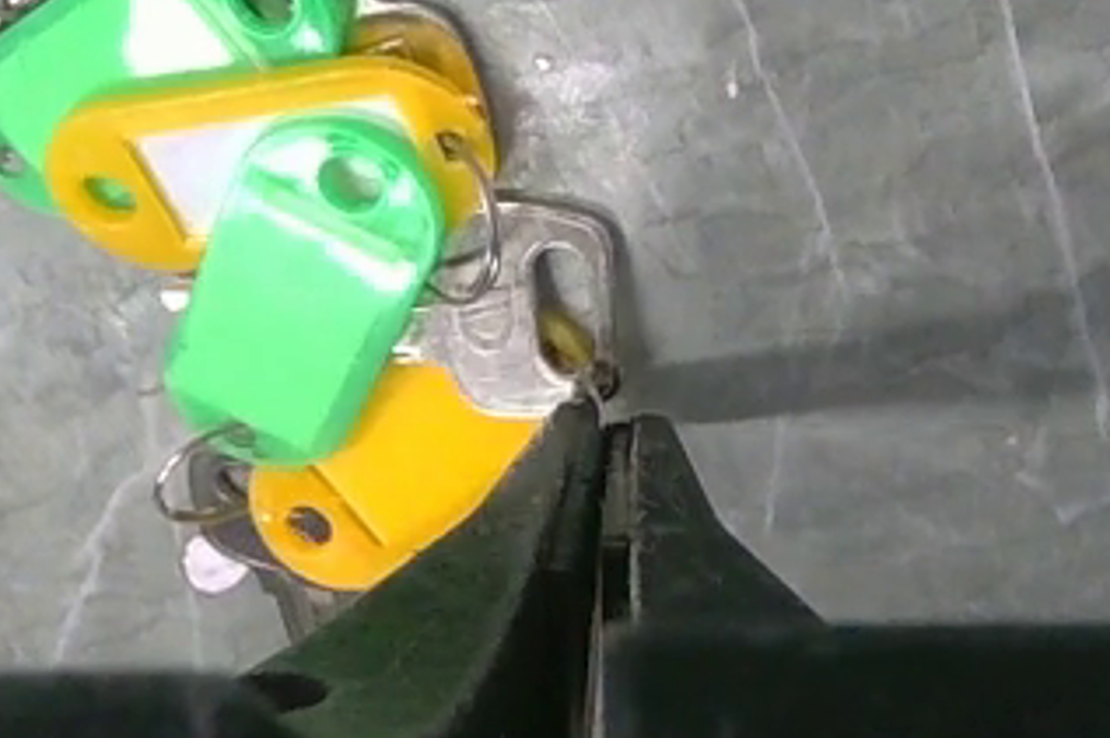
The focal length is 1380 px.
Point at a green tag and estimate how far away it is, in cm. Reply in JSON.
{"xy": [327, 246], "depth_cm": 14.3}
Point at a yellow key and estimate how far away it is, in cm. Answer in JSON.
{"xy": [341, 519], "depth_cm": 16.5}
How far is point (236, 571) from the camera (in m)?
0.185
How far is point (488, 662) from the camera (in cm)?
8.1
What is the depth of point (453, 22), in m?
0.136
